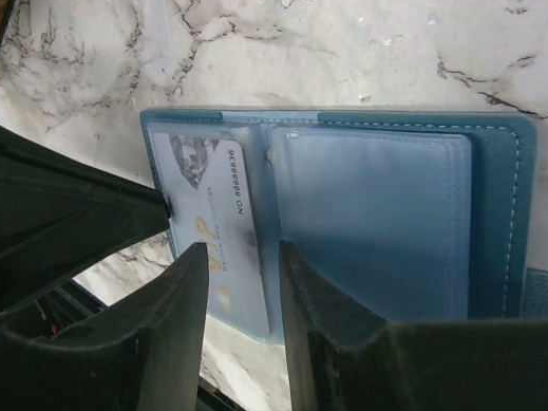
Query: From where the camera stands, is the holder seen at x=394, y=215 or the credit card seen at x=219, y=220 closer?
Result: The holder.
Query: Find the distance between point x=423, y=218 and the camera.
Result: 0.110 m.
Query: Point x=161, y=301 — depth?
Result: 0.089 m.
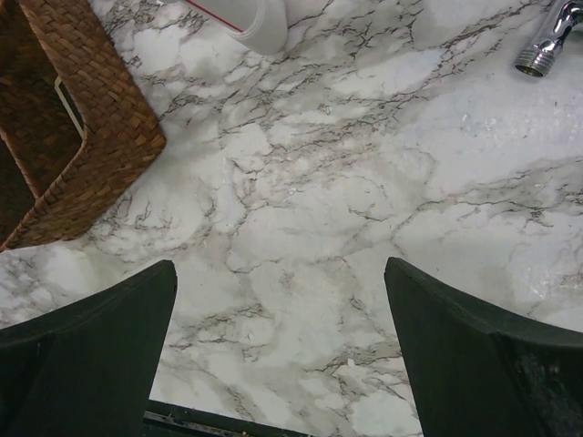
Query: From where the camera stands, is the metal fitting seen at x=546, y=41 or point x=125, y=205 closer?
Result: The metal fitting seen at x=546, y=41.
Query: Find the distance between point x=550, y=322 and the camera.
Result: 0.228 m.
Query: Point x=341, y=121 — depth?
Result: 0.268 m.
